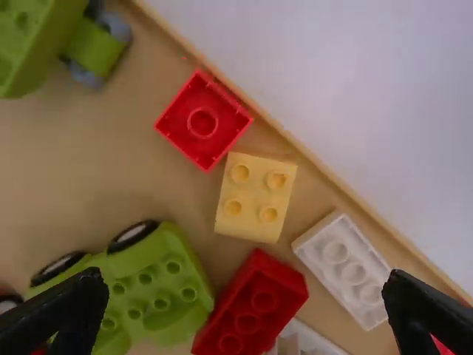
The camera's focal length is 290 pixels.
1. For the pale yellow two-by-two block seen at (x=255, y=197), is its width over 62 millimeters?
no
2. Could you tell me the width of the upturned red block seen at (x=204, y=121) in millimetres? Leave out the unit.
31
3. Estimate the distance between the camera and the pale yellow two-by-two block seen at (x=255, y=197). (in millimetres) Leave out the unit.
132
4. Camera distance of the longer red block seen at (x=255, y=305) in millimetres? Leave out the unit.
145
